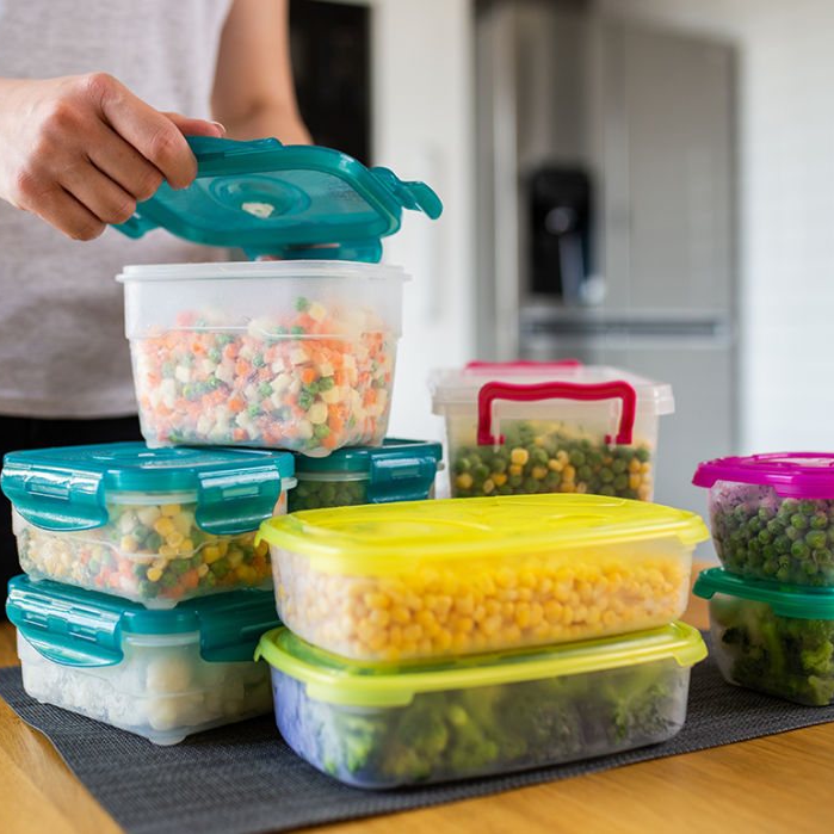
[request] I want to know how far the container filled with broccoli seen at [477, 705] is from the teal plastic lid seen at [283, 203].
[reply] About 327 mm.
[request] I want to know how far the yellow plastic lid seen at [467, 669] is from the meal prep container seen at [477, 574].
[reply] About 42 mm.
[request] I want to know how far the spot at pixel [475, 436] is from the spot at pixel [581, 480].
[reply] About 68 mm.
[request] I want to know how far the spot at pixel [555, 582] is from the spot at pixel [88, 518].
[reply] About 229 mm.
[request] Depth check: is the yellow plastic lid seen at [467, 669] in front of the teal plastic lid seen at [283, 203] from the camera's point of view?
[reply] Yes.
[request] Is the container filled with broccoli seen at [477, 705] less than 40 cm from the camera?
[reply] No.
